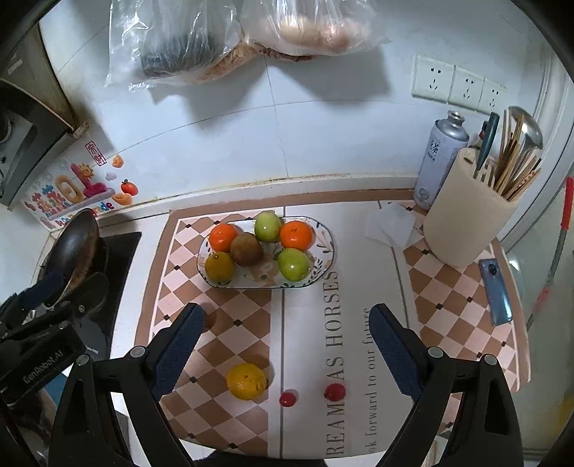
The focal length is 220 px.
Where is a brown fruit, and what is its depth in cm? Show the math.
Position in the image: (246, 250)
Edges: (236, 236), (255, 264)
Size in the image = √((255 − 236)² + (264 − 236)²) = 34 px
Physical size ≈ 6.3 cm
Distance = focal length × physical size / size in the image = 220 × 6.3 / 34 = 40.8 cm
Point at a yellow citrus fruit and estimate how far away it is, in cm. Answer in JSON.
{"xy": [246, 380], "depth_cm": 27.9}
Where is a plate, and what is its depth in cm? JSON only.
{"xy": [262, 276], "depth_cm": 42.4}
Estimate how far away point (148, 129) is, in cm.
36.5
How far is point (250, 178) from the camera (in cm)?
51.3
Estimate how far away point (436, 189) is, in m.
0.395
